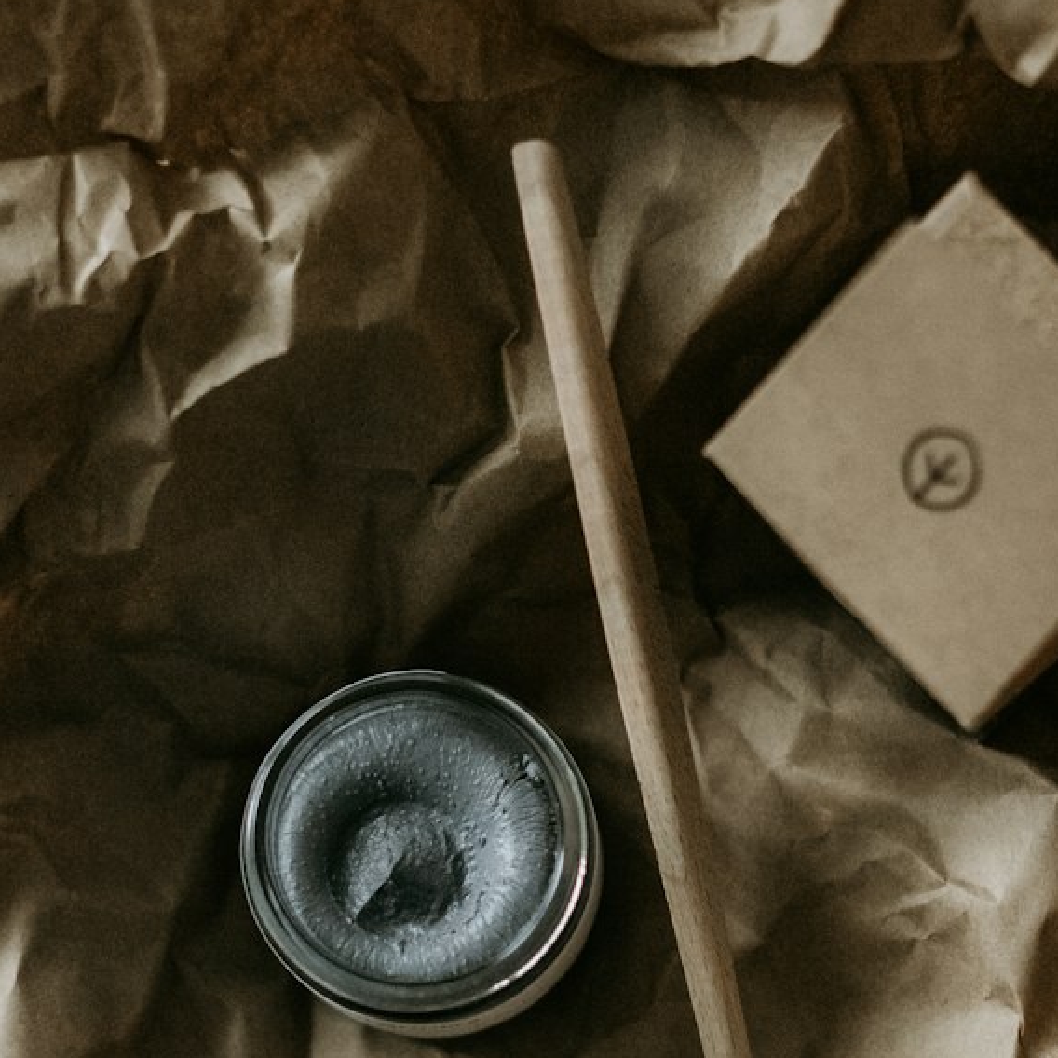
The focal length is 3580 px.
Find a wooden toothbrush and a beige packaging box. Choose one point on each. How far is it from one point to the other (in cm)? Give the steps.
Wooden toothbrush: at (643, 669), depth ≈ 51.9 cm
Beige packaging box: at (971, 451), depth ≈ 50.7 cm
Gap in the image plane ≈ 5.6 cm
Depth gap = 51.9 − 50.7 = 1.2 cm
Straight-line distance = √(gap in the image plane² + depth gap²) = √(5.6² + 1.2²) = 5.7 cm
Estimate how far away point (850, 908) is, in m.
0.54
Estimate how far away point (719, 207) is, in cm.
52.9
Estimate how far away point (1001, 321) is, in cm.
50.5
